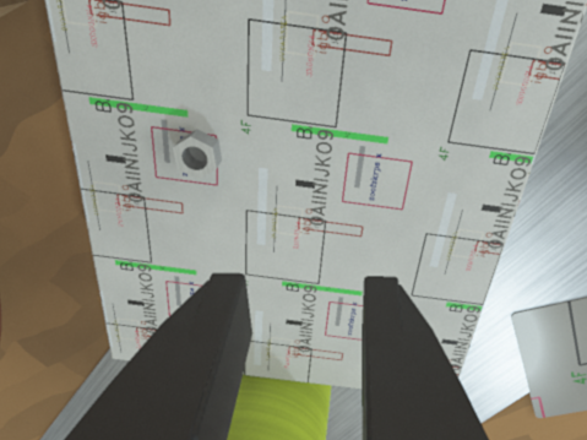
true distance pixel [7, 401] to the nut at [193, 163]: 260 mm.
the nut at [193, 163] depth value: 164 mm.
the box at [311, 107]–the mug at [280, 433] distance: 134 mm.
Distance (the card at [575, 354], pixel [27, 26]): 296 mm.
the box at [311, 107] depth: 151 mm.
